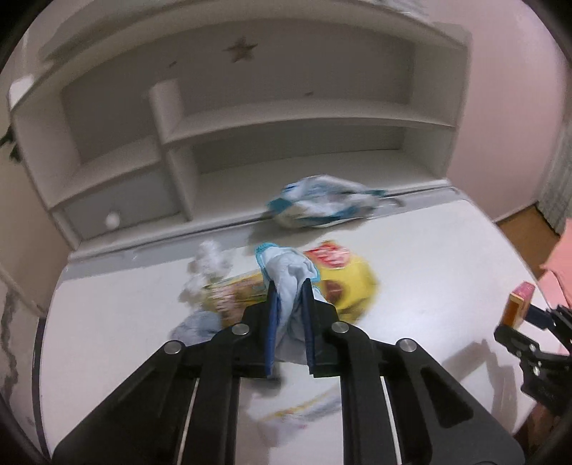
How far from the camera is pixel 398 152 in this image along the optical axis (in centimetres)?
46.0

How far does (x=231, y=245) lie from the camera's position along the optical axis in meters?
0.267

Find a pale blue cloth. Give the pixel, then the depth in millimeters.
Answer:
(288, 272), 120 millimeters

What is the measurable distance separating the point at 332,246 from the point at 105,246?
342 millimetres

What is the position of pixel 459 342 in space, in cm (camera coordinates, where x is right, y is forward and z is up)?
(18.2, 15.5, -11.5)

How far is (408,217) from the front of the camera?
0.292 m

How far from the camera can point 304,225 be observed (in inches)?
10.38

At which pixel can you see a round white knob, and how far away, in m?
(113, 218), 0.257 m

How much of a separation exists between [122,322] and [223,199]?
23.5 cm

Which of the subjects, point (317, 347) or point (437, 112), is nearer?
point (317, 347)

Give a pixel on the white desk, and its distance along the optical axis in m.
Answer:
(447, 258), 0.234 m

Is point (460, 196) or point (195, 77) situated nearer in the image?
point (195, 77)

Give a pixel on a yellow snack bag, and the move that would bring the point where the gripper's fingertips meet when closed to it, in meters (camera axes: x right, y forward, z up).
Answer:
[343, 283], offset (0.048, 0.045, -0.008)

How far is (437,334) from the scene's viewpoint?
167 millimetres

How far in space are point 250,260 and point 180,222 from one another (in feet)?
0.435

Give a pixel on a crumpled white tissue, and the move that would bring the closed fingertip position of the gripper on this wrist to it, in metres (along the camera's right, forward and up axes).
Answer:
(209, 263), offset (-0.079, 0.084, 0.003)

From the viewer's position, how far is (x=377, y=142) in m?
0.446

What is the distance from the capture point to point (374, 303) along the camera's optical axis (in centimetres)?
20.3

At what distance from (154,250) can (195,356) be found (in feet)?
0.812

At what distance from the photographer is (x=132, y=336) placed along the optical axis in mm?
174

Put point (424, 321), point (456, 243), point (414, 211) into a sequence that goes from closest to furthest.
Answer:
point (424, 321) < point (456, 243) < point (414, 211)

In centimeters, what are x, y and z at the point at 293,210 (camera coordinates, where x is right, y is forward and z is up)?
(0.8, 23.4, 2.3)
